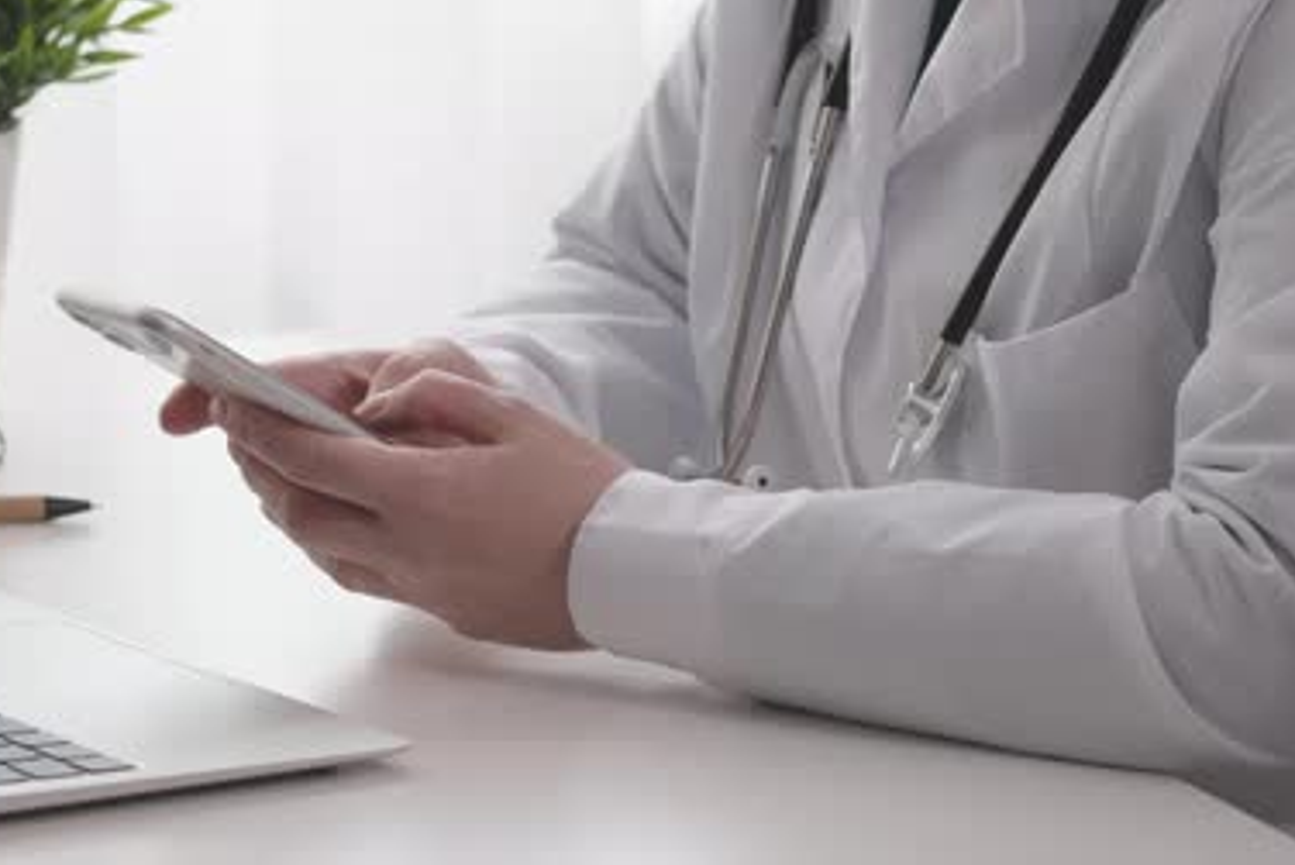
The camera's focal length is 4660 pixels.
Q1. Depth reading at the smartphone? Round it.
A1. 1.7 m

